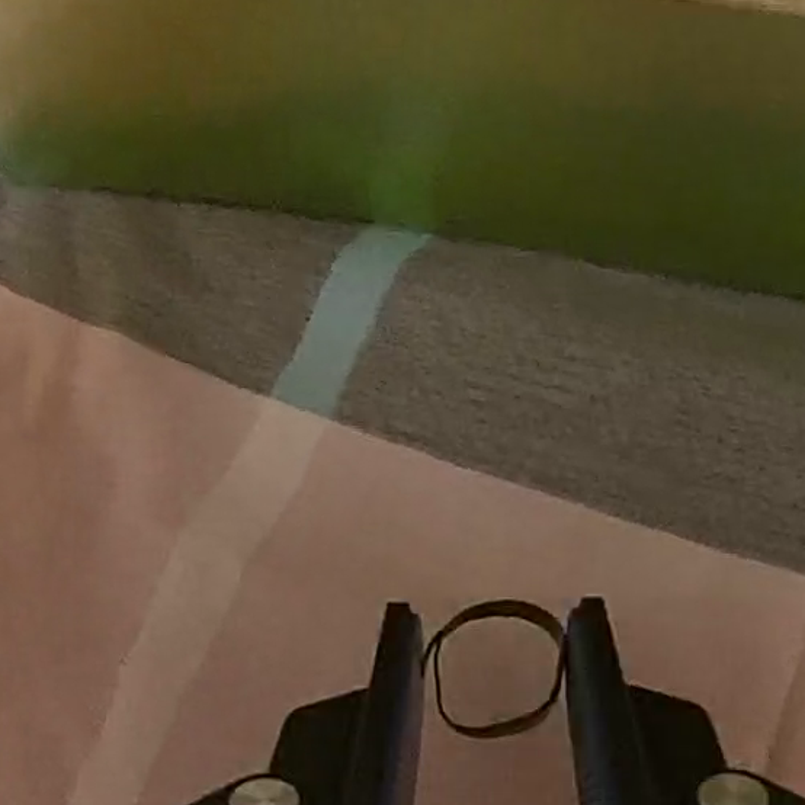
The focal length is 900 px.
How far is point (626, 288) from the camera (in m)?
0.174
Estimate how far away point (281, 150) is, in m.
0.174
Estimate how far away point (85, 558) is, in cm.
16.6
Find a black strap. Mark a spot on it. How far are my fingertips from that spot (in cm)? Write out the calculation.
Where the fingertips would meet: at (506, 650), depth ≈ 12.9 cm
Black strap: at (494, 608), depth ≈ 15.0 cm
Ahead = object depth - fingertip depth = 15.0 - 12.9 = 2.1 cm
Right of the fingertips ≈ -0.2 cm
Down from the fingertips ≈ -0.2 cm
Total distance = √(ahead² + right² + down²) = √(2.1² + (-0.2)² + (-0.2)²) = 2.1 cm
